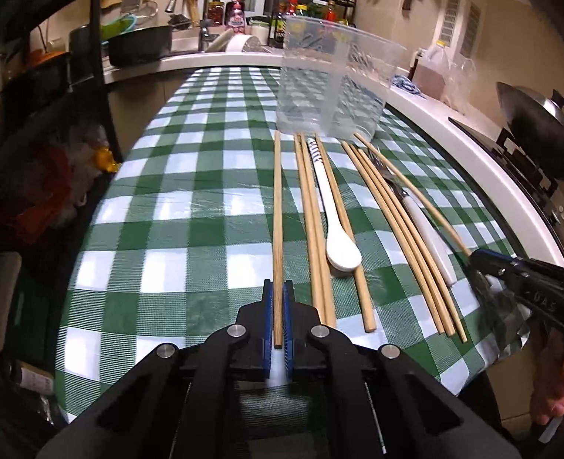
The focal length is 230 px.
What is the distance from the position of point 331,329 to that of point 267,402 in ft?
0.182

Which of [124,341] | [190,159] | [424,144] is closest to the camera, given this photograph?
[124,341]

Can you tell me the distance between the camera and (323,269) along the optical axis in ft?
0.464

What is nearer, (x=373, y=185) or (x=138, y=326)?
(x=138, y=326)

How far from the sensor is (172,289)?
0.405ft

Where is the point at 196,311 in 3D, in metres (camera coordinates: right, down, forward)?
(-0.049, 0.047, 0.117)

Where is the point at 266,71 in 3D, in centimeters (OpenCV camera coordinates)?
(-4.5, -46.4, 55.4)

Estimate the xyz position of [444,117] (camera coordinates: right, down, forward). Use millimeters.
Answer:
(373, -255, 374)

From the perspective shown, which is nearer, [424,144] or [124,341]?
[124,341]

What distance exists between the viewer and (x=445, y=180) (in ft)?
0.861

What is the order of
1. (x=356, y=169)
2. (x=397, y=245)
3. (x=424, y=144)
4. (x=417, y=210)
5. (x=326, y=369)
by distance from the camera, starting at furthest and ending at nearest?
(x=424, y=144) > (x=356, y=169) > (x=417, y=210) > (x=397, y=245) > (x=326, y=369)

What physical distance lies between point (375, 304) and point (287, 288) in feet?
0.204

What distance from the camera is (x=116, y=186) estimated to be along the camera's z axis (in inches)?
6.79

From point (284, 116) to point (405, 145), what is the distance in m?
0.207

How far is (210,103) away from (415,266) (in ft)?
1.209

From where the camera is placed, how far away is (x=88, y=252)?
0.125 m

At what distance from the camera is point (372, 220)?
18.2 cm

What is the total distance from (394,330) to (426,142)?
0.399m

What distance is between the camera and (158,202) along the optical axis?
0.549ft

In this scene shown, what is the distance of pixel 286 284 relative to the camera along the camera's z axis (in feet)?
0.389

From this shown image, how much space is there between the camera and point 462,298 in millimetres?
142

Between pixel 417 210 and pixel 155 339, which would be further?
pixel 417 210
